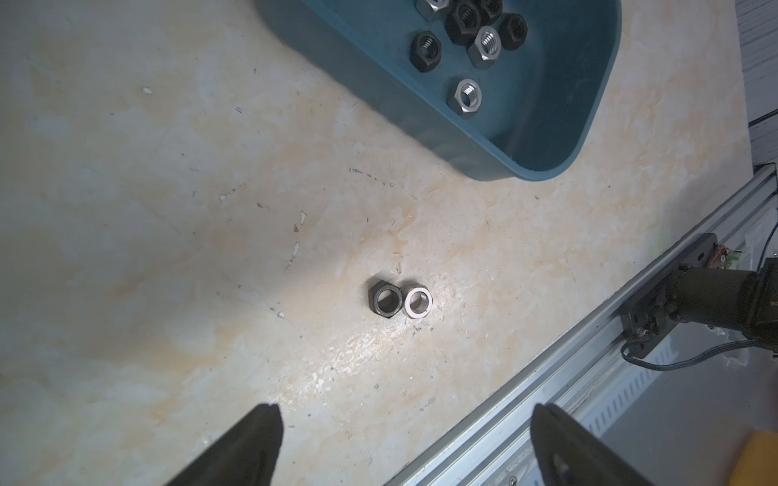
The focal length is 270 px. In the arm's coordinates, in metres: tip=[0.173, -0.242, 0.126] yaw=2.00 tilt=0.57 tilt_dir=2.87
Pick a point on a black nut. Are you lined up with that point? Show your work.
Black nut: at (425, 47)
Where the gripper would land: (339, 324)
Gap right in the image ~ 0.065 m
Gap up in the image ~ 0.192 m
Image right, in the arm's axes = (cos(yaw), sin(yaw)) = (cos(2.00), sin(2.00)) = (-0.416, 0.909)
Image up, in the arm's axes = (-sin(yaw), cos(yaw)) = (-0.909, -0.416)
Move = gap right * image right + gap up * image up = 0.065 * (-0.416, 0.909) + 0.192 * (-0.909, -0.416) = (-0.202, -0.021) m
Goal = tip + move = (0.173, -0.242) + (-0.202, -0.021) = (-0.029, -0.263) m
Distance to move = sqrt((-0.202)**2 + (-0.021)**2) = 0.203 m
Lined up (within 0.02 m)? 0.203 >= 0.02, so no
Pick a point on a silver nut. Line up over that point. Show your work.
Silver nut: at (484, 49)
Where the gripper would land: (339, 324)
Gap right in the image ~ 0.120 m
Gap up in the image ~ 0.205 m
Image right, in the arm's axes = (cos(yaw), sin(yaw)) = (cos(2.00), sin(2.00)) = (-0.416, 0.909)
Image up, in the arm's axes = (-sin(yaw), cos(yaw)) = (-0.909, -0.416)
Move = gap right * image right + gap up * image up = 0.120 * (-0.416, 0.909) + 0.205 * (-0.909, -0.416) = (-0.236, 0.024) m
Goal = tip + move = (0.173, -0.242) + (-0.236, 0.024) = (-0.063, -0.218) m
Distance to move = sqrt((-0.236)**2 + 0.024**2) = 0.237 m
Lined up to begin with (within 0.02 m)? 0.237 >= 0.02, so no
